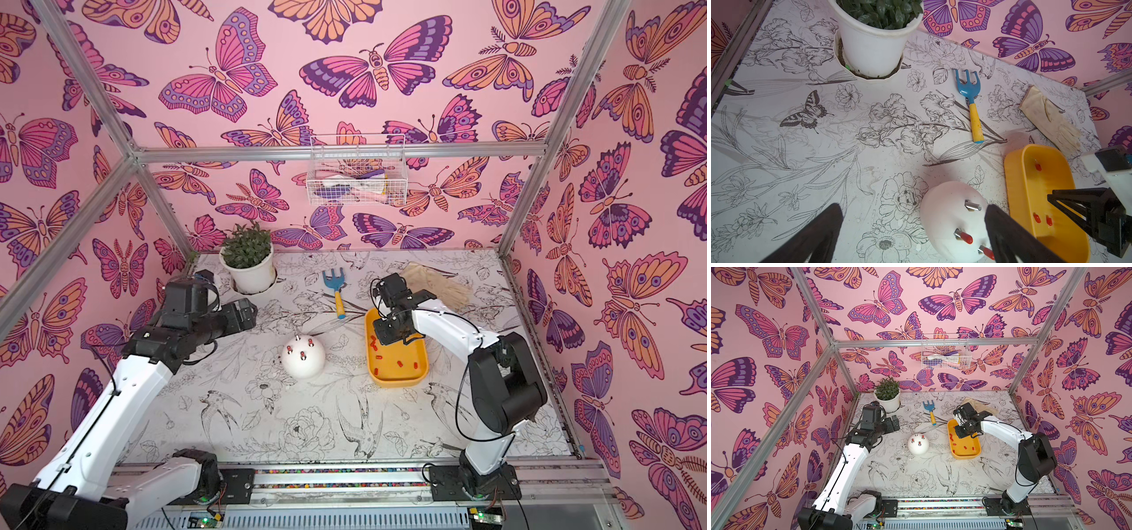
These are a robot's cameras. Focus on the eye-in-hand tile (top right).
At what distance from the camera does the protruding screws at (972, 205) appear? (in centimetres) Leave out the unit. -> 21.9
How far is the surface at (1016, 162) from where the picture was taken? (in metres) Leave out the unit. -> 0.358
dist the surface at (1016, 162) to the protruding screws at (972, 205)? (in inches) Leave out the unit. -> 8.4
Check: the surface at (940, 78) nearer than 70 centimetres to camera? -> yes
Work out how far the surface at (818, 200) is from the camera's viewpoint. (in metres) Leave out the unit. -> 0.261
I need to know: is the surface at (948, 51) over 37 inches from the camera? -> no
